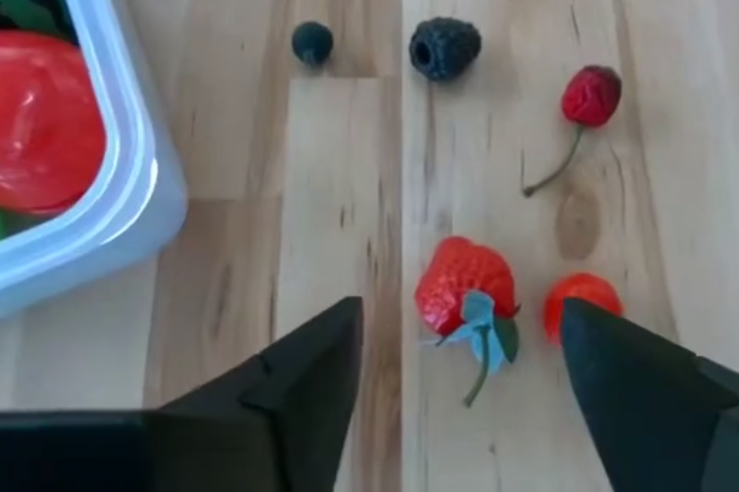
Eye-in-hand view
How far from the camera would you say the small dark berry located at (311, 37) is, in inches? 7 inches
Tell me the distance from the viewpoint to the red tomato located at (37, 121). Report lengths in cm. 13 centimetres
